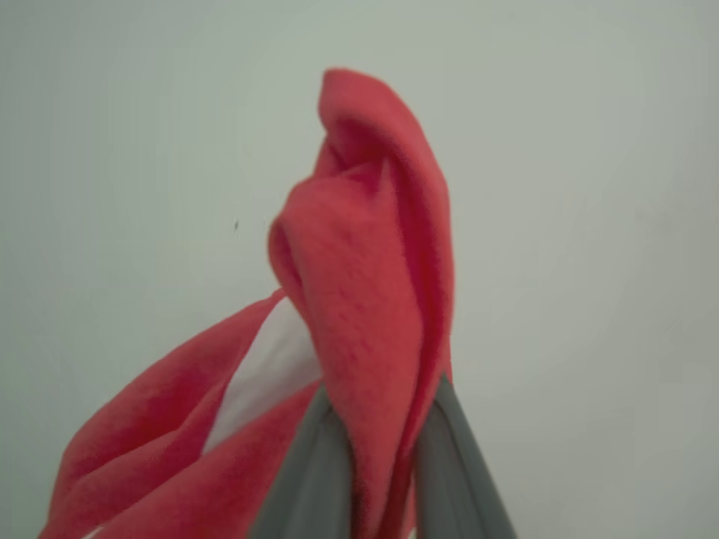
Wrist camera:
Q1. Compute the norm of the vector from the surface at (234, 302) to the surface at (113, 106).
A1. 198 mm

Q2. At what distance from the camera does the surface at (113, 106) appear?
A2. 338 mm

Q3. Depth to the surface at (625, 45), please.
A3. 332 mm

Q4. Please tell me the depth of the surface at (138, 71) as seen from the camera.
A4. 333 mm

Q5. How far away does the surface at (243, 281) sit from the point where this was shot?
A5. 371 mm

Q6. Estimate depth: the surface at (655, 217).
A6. 371 mm

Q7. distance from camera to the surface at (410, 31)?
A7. 331 mm

